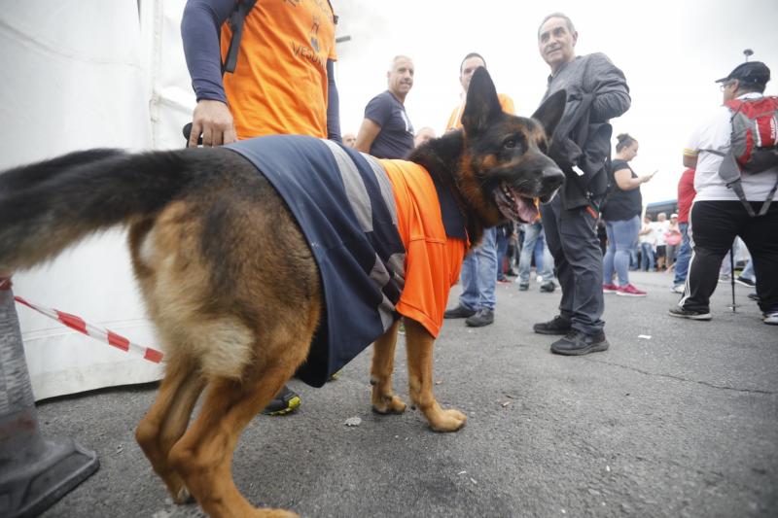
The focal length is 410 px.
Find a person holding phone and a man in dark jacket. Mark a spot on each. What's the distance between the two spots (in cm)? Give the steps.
Person holding phone: pixel (623, 219), depth ≈ 376.0 cm
Man in dark jacket: pixel (581, 182), depth ≈ 198.6 cm
Offset in the image plane ≈ 123.6 cm
Depth offset = 376.0 − 198.6 = 177.4 cm
Distance = √(offset in the image plane² + depth offset²) = √(123.6² + 177.4²) = 216.2 cm
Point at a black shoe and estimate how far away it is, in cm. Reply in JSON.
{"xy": [580, 343], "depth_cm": 200.3}
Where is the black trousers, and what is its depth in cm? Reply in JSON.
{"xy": [576, 263], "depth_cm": 205.5}
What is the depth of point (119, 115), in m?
1.548
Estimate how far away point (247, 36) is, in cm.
134.7
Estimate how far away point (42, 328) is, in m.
1.458
